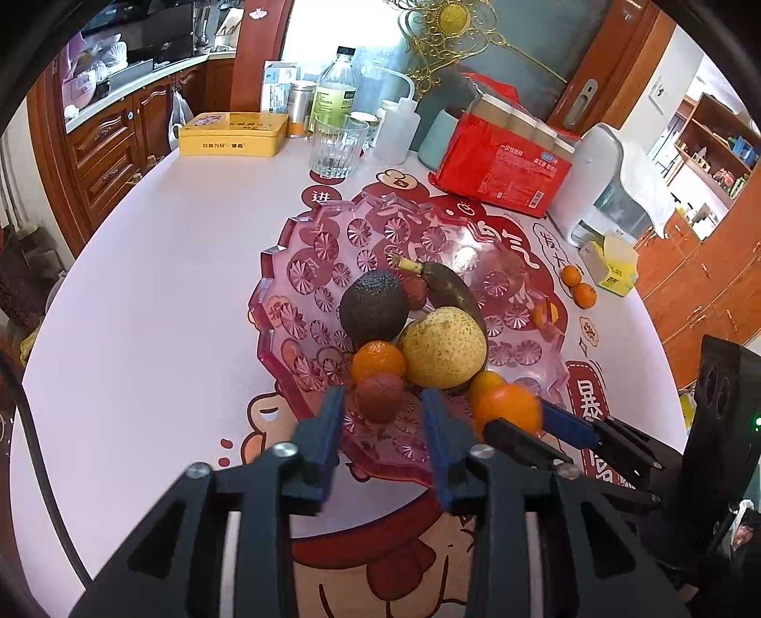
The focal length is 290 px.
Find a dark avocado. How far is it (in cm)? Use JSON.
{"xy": [374, 309], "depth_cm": 22.1}
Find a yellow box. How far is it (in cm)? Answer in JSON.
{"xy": [614, 266], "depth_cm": 46.5}
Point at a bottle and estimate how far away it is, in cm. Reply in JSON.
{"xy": [336, 91], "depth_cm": 37.2}
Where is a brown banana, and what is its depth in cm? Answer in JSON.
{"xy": [452, 285], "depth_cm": 27.5}
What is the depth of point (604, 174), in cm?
39.6
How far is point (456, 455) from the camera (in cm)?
7.6
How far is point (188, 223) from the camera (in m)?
0.284
